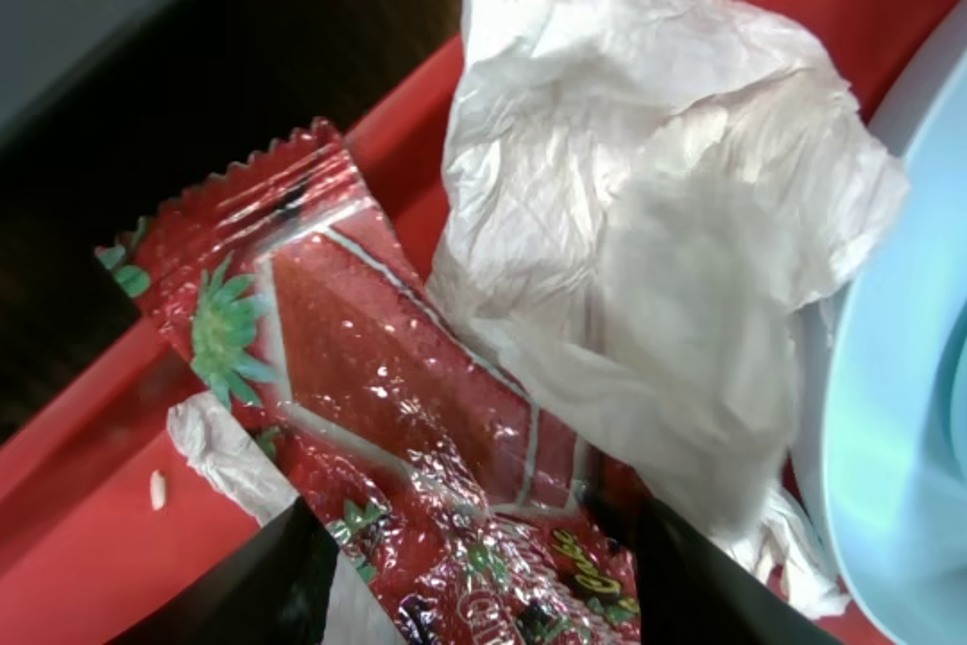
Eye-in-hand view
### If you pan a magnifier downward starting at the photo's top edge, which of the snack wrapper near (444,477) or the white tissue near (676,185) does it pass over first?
the white tissue

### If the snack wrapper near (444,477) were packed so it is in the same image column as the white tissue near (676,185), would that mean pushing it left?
no

